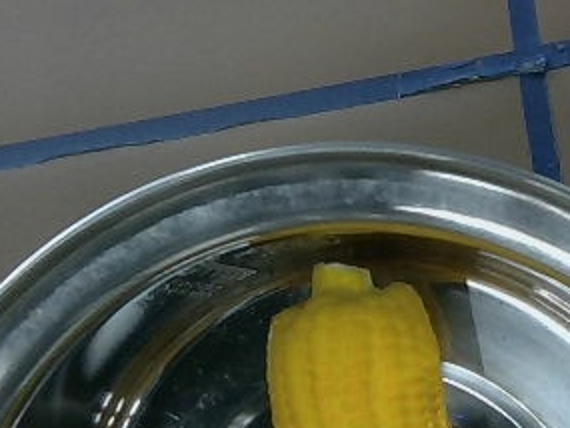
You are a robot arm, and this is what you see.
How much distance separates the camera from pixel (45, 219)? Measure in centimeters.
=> 37.4cm
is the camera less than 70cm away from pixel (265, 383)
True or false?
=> true
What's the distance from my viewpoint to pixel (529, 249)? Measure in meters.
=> 0.207m
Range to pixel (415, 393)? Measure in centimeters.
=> 24.2cm
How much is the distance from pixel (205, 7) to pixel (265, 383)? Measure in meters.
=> 0.153m
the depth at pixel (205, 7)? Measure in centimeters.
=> 36.9cm
